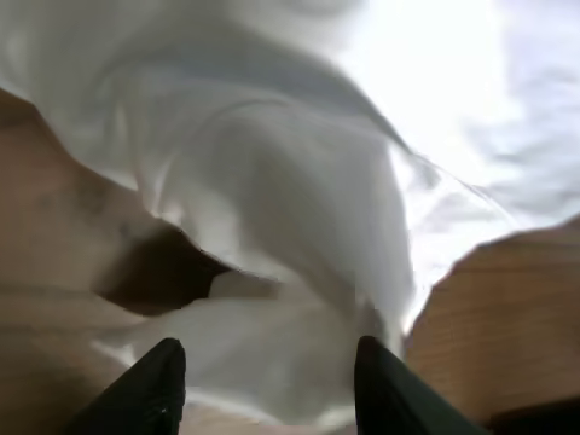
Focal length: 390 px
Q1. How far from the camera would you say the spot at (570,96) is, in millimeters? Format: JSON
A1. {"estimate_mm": 195}

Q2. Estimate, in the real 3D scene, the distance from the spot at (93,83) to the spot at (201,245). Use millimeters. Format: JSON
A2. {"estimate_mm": 68}

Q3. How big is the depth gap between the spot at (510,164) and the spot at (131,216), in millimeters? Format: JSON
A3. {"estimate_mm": 51}

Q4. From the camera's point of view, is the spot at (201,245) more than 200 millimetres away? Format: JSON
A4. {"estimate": false}

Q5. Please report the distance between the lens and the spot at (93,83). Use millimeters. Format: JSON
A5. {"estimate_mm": 127}

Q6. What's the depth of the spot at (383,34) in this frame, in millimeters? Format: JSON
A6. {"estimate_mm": 155}

